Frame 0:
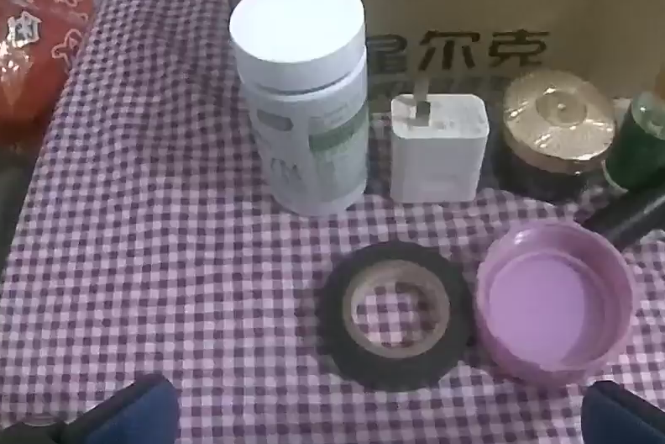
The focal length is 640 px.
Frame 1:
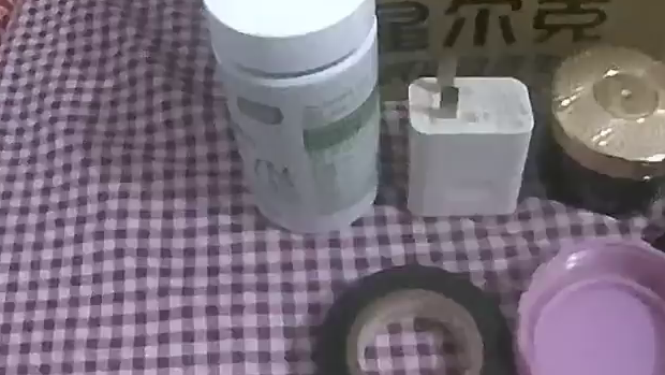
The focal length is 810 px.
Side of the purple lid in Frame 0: right.
